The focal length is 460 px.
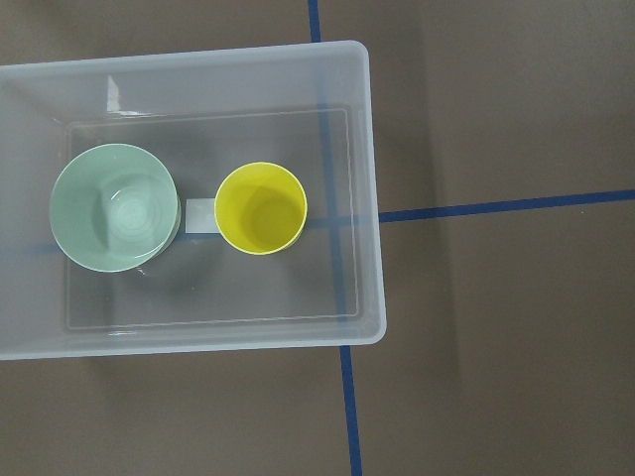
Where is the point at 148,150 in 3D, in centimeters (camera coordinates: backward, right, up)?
(-48.0, -17.6, 9.4)

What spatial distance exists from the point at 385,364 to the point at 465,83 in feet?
0.963

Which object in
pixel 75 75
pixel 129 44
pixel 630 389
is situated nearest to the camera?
pixel 75 75

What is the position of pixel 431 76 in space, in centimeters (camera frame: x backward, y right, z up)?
(-47.4, 11.6, 16.8)

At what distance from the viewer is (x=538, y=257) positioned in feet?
1.466

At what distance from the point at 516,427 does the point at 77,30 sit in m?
0.606

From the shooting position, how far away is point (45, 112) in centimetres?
45.1

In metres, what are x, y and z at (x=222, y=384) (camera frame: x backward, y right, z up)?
(-0.447, -0.092, -0.139)

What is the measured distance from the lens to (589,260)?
0.444 meters

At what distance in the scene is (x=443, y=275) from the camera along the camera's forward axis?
44.9 centimetres

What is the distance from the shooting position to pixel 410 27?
0.481 metres

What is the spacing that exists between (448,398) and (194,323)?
0.255m

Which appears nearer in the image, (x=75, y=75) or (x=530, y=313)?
(x=75, y=75)

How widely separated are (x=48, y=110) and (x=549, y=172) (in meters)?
0.498

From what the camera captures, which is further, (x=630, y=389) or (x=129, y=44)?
(x=129, y=44)

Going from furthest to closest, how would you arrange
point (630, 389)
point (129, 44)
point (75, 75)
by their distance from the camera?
1. point (129, 44)
2. point (630, 389)
3. point (75, 75)

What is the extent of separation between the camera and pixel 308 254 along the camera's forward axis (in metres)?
0.459

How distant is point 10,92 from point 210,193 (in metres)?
0.195

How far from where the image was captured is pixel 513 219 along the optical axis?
452mm

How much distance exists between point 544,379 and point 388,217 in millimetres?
211

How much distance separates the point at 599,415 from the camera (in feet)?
1.401

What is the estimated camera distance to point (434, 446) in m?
0.431

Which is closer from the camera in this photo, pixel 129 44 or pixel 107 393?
pixel 107 393
